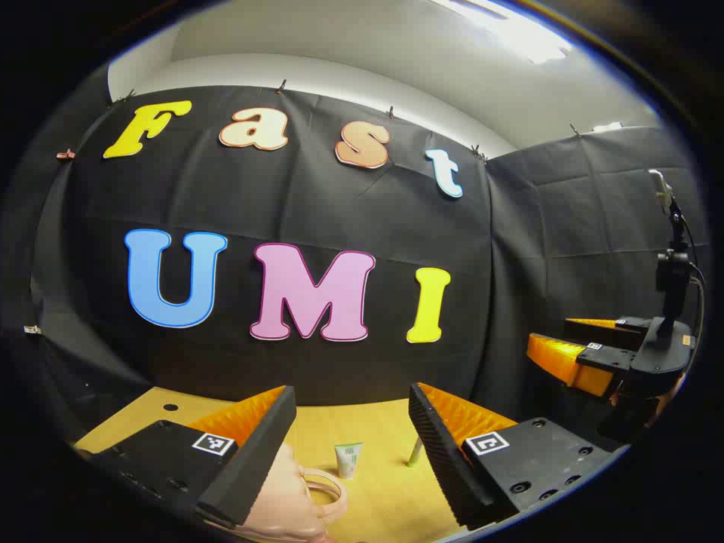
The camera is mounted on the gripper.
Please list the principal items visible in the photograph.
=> Gripper jaws, colourful letters, black cloth, table, pink handled item, small tube
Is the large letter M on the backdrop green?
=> No, the letter M is pink.
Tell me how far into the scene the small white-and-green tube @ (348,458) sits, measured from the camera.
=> approximately 0.323 m
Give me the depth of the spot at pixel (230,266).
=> approximately 0.616 m
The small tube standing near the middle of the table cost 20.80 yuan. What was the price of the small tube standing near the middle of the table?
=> 20.80 yuan
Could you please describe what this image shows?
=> A wide-angle view shows a gripper above a wooden-toned table holding a few small items, with colourful letters spelling "Fast UMI" on a black cloth behind it and another gripper device at the right.
